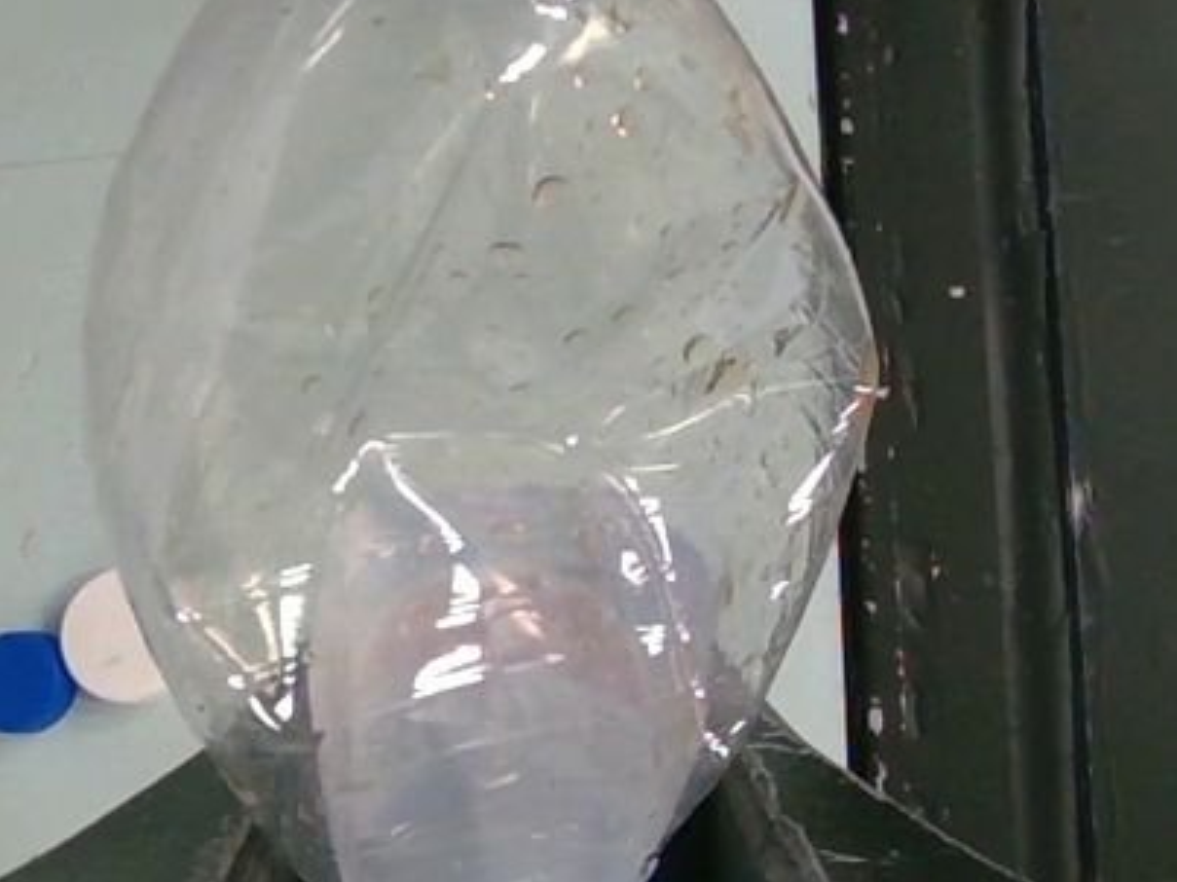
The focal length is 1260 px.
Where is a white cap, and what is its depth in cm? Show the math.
Pixel: (106, 655)
Edges: (79, 589), (126, 702)
Size in the image = sqrt((126 - 79)**2 + (702 - 589)**2) = 122 px
Physical size ~ 3.6 cm
Depth = focal length * physical size / size in the image = 1260 * 3.6 / 122 = 37.2 cm
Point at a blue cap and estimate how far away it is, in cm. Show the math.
Pixel: (18, 687)
Edges: (20, 632), (20, 731)
Size in the image = 731 - 632 = 99 px
Physical size ~ 2.9 cm
Depth = focal length * physical size / size in the image = 1260 * 2.9 / 99 = 36.9 cm
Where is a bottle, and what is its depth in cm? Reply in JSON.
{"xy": [483, 351], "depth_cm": 8.5}
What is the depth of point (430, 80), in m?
0.080
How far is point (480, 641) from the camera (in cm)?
8.5
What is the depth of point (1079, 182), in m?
0.375
